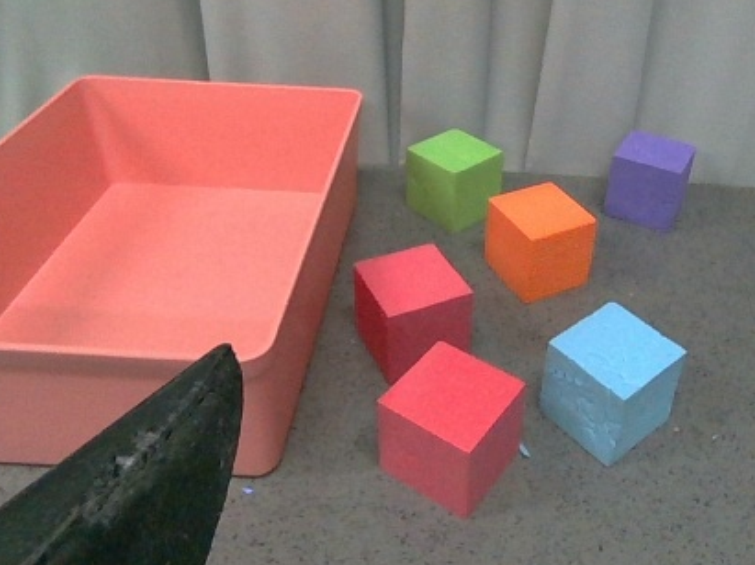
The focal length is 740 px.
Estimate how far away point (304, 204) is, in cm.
65.4
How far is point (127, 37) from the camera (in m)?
0.660
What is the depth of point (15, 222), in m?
0.527
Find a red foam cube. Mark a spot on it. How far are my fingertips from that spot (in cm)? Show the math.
Where the fingertips would meet: at (549, 372), depth ~ 10.2 cm
Red foam cube: at (449, 426), depth ~ 37.7 cm
Forward = object depth - fingertip depth = 37.7 - 10.2 = 27.5 cm
Right of the fingertips ~ -2.4 cm
Down from the fingertips ~ 7.8 cm
Straight-line distance = sqrt(forward**2 + right**2 + down**2) = sqrt(27.5**2 + (-2.4)**2 + 7.8**2) = 28.7 cm
